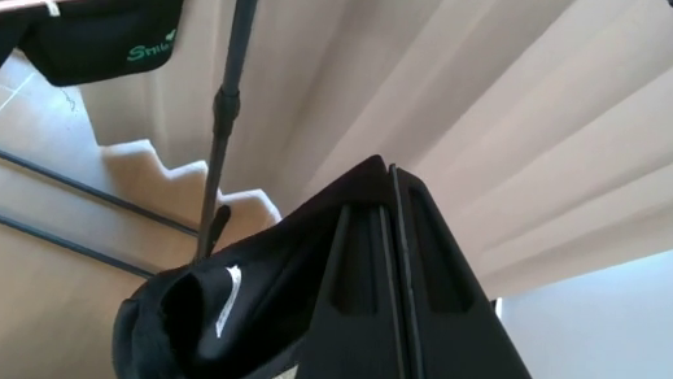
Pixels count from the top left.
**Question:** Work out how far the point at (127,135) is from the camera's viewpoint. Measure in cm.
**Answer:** Roughly 131.5 centimeters.

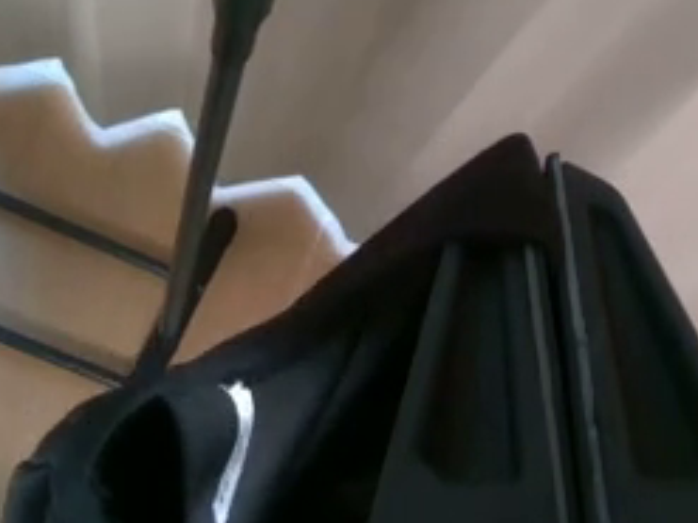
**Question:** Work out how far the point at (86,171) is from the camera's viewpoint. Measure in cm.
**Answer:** Roughly 138.3 centimeters.

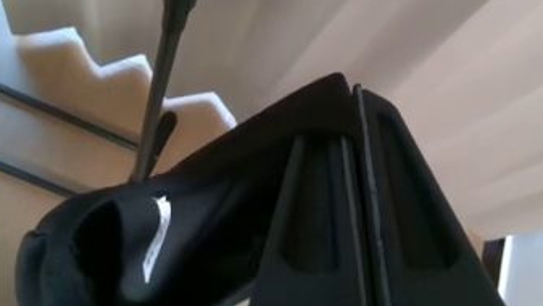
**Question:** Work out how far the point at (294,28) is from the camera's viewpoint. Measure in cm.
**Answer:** Roughly 98.2 centimeters.

